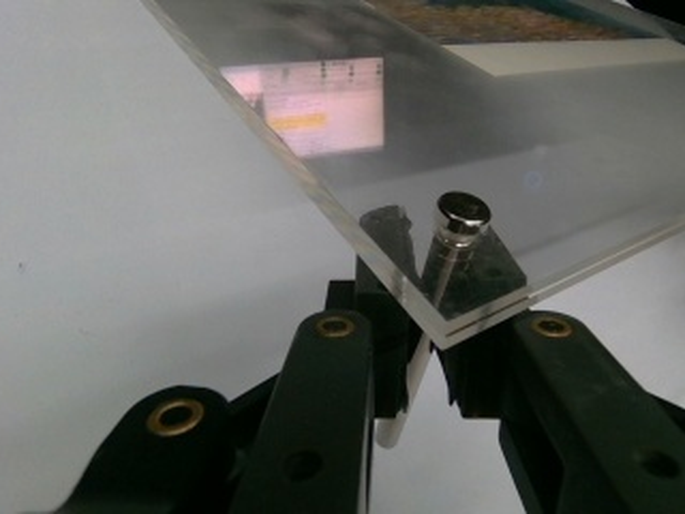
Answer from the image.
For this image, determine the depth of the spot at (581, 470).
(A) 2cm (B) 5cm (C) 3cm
(B)
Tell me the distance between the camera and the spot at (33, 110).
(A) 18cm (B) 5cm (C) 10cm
(A)
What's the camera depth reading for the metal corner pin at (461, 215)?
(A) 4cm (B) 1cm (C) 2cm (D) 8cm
(D)
